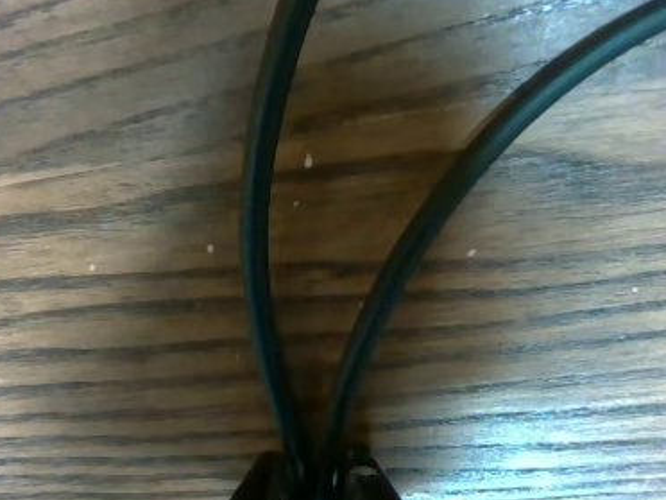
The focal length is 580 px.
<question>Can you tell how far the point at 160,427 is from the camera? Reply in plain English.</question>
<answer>The estimated depth of the point at 160,427 from the camera is 9.5cm.</answer>
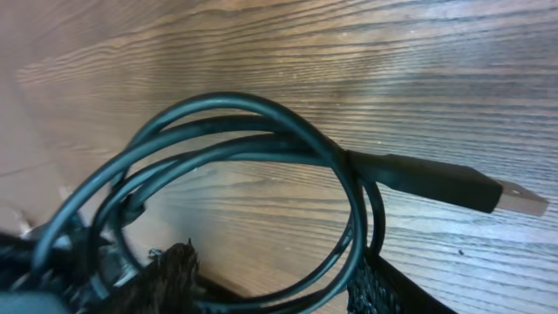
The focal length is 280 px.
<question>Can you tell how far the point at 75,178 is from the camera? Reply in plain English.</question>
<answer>The estimated depth of the point at 75,178 from the camera is 67.9cm.</answer>
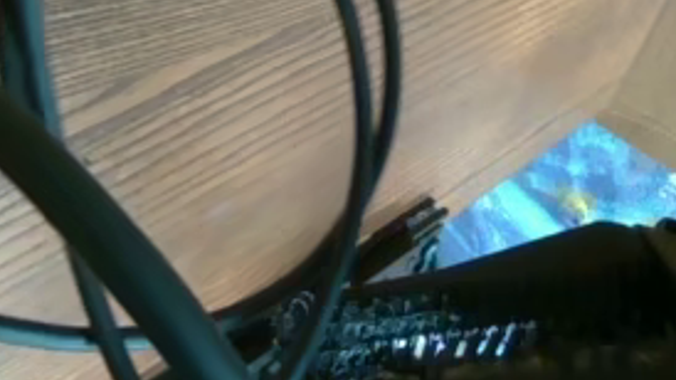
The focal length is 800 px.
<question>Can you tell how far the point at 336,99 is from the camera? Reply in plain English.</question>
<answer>The estimated depth of the point at 336,99 from the camera is 40.6cm.</answer>
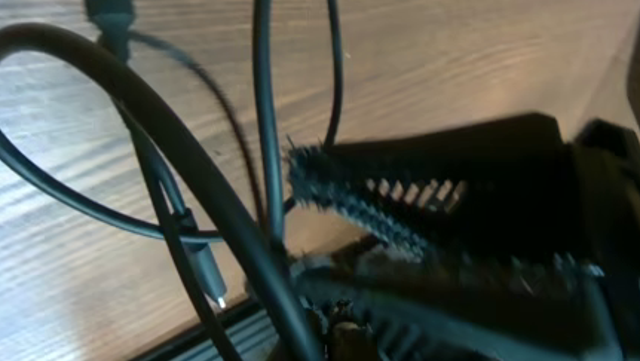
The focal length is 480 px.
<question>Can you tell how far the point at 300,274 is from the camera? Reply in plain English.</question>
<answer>The estimated depth of the point at 300,274 from the camera is 12.6cm.</answer>
